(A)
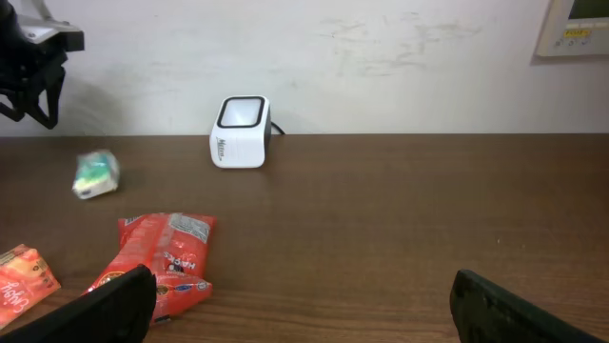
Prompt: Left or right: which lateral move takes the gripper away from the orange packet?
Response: right

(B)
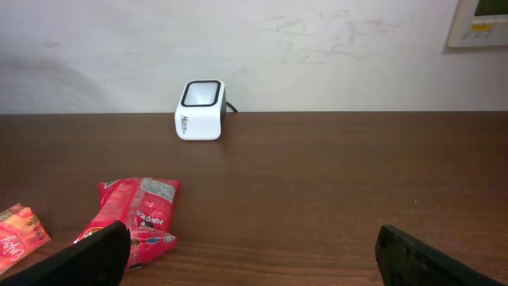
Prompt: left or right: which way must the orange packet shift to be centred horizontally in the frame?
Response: right

